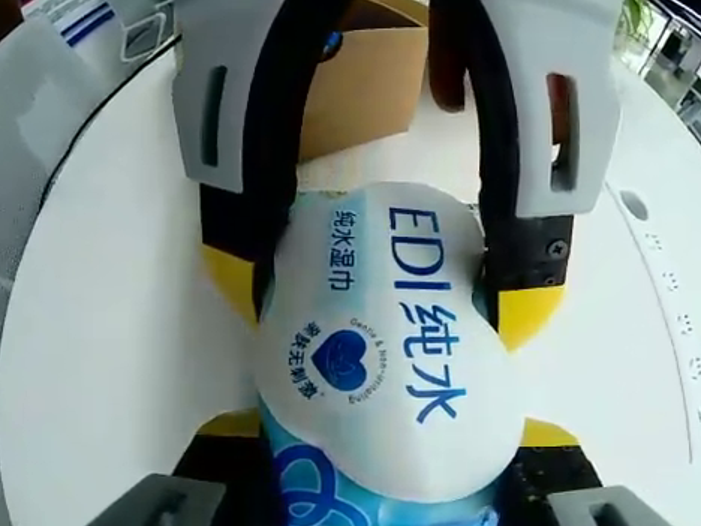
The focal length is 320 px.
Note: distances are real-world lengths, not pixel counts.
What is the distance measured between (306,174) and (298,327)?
147mm

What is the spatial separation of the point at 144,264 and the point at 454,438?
7.59 inches

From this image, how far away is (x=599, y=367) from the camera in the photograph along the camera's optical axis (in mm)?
141

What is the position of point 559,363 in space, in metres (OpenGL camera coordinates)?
(0.117, -0.057, -0.144)

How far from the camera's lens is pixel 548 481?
5.1 centimetres

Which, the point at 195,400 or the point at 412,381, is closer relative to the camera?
the point at 412,381

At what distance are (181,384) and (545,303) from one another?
0.534 ft

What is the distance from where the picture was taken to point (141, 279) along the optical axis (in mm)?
166

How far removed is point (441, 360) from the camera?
0.076 m

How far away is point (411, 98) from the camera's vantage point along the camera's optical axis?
0.669ft

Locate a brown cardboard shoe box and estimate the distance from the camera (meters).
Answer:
(364,71), 0.169 meters

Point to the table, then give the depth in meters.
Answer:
(117, 318), 0.152 meters

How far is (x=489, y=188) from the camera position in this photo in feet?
0.222

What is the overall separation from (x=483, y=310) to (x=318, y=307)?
1.87 inches

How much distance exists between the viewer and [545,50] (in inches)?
1.63

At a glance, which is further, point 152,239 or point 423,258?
point 152,239

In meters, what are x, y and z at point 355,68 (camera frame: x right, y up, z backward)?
(0.000, 0.117, -0.165)

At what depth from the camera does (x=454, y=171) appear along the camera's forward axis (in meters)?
0.213

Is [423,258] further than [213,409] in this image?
No
